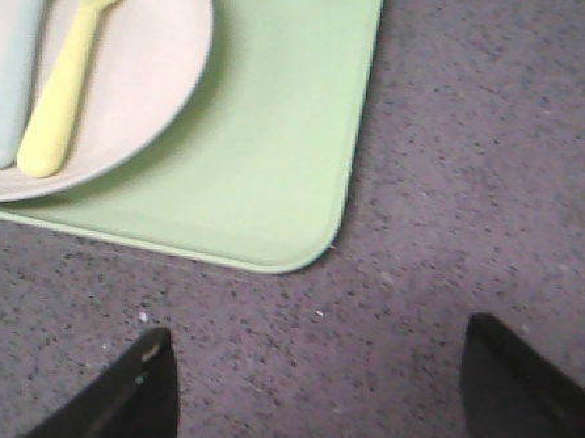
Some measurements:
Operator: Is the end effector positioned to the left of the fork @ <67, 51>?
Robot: nope
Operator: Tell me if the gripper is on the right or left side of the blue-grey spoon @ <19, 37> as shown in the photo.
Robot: right
